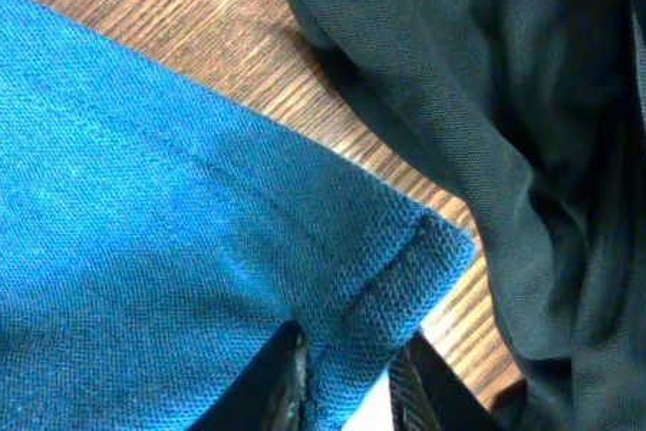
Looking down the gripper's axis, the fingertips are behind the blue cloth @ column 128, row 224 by 4.1 centimetres.
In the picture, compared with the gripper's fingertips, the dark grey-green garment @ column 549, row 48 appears higher.
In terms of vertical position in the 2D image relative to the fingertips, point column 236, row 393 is further down.
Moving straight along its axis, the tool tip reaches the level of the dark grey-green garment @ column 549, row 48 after 7.9 centimetres.
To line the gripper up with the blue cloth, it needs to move 6.3 centimetres to the left.
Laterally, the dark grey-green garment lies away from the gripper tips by 6.3 centimetres to the right.
